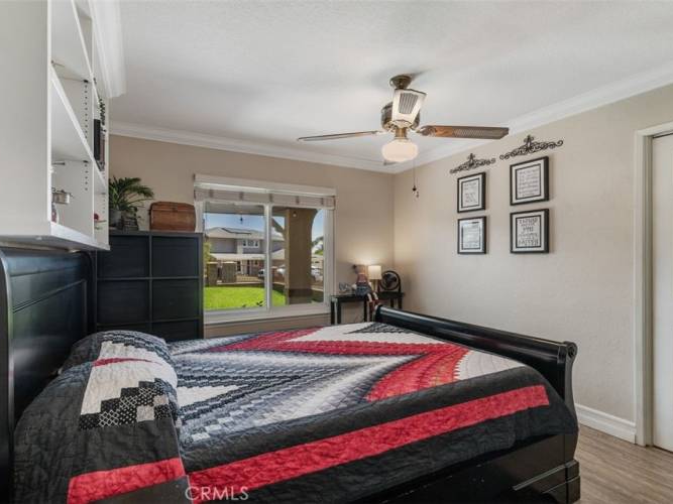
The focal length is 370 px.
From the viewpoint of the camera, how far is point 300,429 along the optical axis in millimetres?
1234

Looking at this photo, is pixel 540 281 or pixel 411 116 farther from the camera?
pixel 540 281

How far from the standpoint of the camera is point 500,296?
11.6 feet

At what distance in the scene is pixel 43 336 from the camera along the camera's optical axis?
1388mm

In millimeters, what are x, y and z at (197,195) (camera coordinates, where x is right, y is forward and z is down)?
(-1427, 3797, -584)

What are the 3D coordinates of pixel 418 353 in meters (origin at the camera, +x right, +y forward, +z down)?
(0.46, 2.09, 0.58)

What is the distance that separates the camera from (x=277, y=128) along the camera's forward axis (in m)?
3.54

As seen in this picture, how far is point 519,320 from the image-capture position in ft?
11.1

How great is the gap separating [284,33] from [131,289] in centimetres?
218

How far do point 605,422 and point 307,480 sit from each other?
8.87 ft

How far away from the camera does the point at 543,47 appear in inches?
85.6

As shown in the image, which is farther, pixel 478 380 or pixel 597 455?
pixel 597 455

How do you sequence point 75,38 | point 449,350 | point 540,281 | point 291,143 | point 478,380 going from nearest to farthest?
point 75,38
point 478,380
point 449,350
point 540,281
point 291,143

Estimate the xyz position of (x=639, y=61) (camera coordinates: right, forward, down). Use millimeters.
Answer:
(1942, 2356, -1220)

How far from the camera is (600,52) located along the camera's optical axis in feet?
7.36

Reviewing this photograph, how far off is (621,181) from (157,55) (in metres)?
3.27

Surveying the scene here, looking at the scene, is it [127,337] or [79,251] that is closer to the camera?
[127,337]

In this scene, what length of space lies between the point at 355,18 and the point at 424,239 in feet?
9.65

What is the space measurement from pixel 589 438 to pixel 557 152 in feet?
7.35

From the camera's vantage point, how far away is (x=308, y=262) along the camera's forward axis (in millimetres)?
4577

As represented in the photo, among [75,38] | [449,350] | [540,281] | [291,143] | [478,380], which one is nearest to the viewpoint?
[75,38]

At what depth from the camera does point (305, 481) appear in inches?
46.2

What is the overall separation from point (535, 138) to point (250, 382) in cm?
311
